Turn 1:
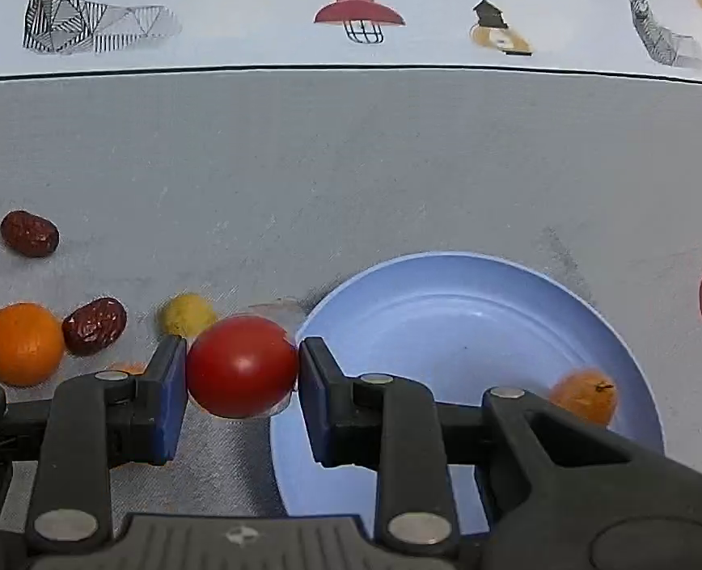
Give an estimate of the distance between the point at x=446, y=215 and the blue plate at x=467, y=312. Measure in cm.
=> 7.6 centimeters.
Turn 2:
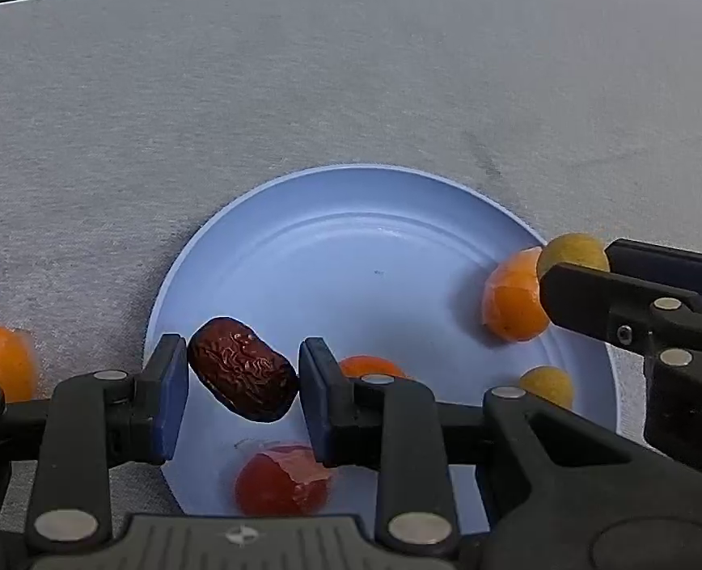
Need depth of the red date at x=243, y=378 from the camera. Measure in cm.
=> 14.3 centimeters.
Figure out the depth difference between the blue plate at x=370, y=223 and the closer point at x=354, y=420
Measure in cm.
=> 17.4 centimeters.
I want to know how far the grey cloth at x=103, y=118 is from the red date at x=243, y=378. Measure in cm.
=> 20.4 centimeters.
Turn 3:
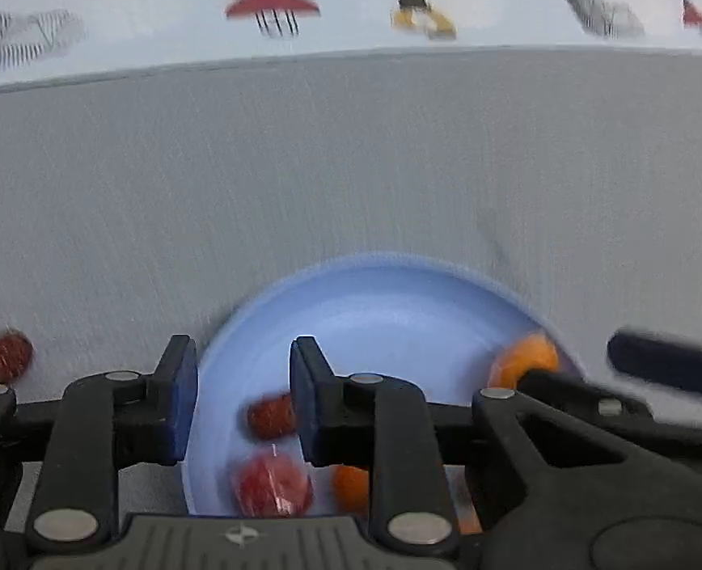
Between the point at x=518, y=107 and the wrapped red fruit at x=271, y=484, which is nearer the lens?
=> The wrapped red fruit at x=271, y=484.
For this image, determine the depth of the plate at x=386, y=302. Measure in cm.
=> 30.7 centimeters.
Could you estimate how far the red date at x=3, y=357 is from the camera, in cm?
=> 23.4 centimeters.
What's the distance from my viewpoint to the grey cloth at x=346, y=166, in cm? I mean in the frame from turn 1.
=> 37.7 centimeters.
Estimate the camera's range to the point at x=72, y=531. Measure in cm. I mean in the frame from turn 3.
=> 6.0 centimeters.
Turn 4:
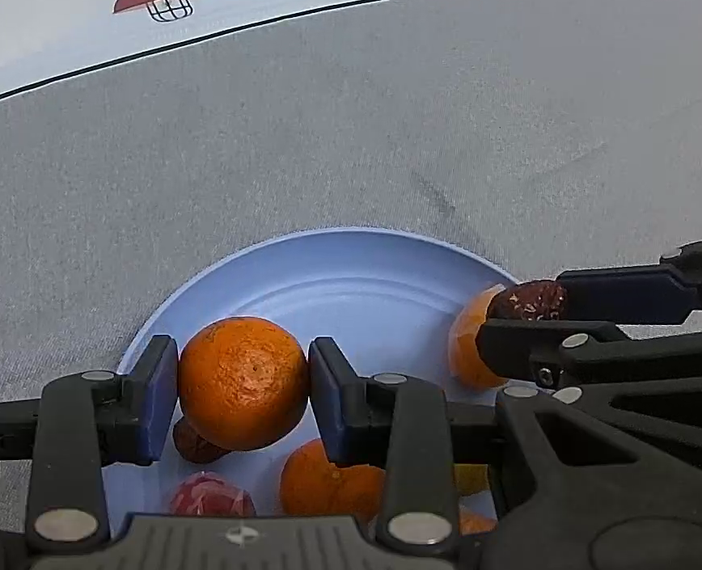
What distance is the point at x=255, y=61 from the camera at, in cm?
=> 37.6 centimeters.
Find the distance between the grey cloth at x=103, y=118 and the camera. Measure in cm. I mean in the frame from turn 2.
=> 28.3 centimeters.
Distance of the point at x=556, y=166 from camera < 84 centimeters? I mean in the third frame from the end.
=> Yes.
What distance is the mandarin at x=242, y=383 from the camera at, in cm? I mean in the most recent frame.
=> 14.3 centimeters.
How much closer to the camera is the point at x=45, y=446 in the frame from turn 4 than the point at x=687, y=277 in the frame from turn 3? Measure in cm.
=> 31.2 centimeters.
